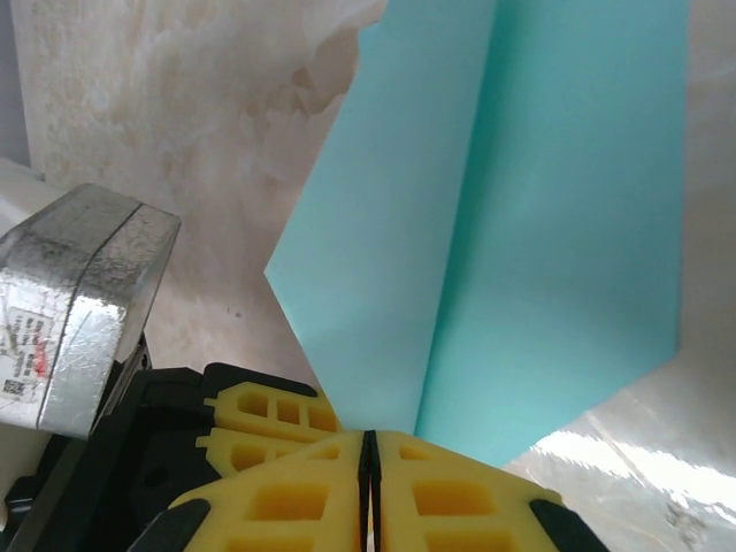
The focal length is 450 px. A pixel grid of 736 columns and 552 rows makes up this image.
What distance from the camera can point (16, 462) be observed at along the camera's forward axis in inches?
4.40

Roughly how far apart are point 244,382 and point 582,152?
0.12 meters

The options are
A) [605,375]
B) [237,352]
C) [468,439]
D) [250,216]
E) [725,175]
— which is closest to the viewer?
[725,175]

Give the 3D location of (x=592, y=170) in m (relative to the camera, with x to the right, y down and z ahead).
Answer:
(0.057, -0.028, 0.113)

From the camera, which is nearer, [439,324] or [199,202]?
[439,324]

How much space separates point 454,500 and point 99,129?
392 millimetres

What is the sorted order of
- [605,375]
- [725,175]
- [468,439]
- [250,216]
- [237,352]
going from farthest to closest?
[237,352] > [250,216] > [468,439] > [605,375] > [725,175]

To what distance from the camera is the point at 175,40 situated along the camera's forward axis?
253 mm

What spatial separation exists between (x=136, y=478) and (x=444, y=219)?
4.50 inches

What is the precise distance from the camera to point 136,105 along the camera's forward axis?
0.30 meters

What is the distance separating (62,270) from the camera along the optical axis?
0.08 m

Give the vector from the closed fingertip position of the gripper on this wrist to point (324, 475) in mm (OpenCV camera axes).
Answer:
(-7, -5, -23)

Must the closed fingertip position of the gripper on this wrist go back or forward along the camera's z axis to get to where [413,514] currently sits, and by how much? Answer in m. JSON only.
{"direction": "back", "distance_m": 0.033}

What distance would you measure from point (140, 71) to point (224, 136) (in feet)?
0.37

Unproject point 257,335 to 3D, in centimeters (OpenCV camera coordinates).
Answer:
(-5.6, 2.7, 22.8)

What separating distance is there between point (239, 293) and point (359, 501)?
0.18 meters

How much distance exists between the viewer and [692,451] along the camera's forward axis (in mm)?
105

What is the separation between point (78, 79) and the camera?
0.37 m

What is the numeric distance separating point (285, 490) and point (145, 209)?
0.07 meters

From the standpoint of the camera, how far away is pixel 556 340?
12.5cm

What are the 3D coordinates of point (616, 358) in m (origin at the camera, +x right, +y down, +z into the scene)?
(0.063, 0.020, 0.115)

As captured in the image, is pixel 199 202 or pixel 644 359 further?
pixel 199 202

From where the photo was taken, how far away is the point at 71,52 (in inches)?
14.84

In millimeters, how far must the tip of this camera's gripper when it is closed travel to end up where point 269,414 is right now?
58

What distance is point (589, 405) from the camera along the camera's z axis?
12.0cm

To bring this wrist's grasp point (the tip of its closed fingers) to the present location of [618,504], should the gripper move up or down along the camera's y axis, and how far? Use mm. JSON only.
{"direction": "down", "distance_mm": 24}

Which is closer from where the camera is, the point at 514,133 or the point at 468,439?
the point at 514,133
